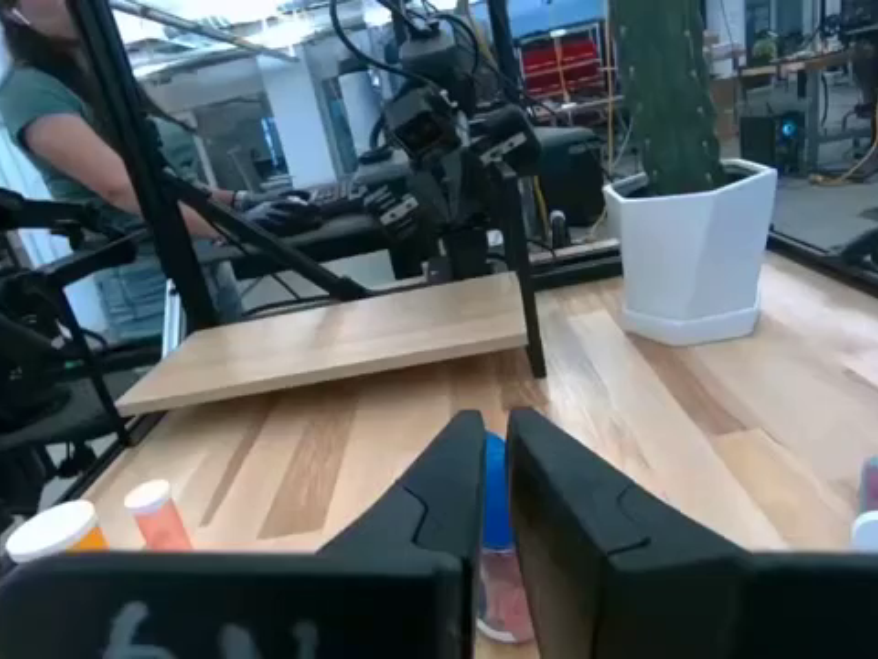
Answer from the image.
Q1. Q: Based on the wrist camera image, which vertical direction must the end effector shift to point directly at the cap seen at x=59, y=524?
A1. down

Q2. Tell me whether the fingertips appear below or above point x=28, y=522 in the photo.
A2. above

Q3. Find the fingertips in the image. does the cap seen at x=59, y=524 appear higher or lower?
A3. lower

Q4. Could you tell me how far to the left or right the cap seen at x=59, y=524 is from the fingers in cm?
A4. left: 23.9 cm

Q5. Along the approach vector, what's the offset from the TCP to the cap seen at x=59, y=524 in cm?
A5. around 19.5 cm

